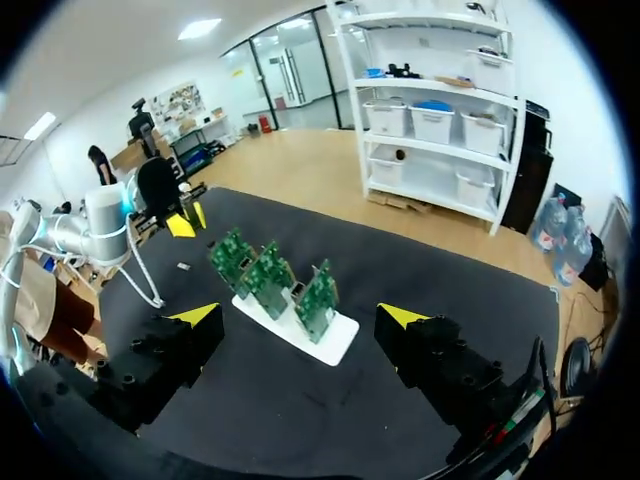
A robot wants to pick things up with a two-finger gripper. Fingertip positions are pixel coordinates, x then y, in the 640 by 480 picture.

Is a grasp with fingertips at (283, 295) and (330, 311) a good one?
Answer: Yes

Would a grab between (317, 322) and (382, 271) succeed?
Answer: No

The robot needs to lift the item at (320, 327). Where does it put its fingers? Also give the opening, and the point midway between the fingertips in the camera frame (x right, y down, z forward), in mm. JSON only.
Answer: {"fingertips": [[279, 317], [347, 271]], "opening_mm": 89, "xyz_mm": [9, 65, 219]}

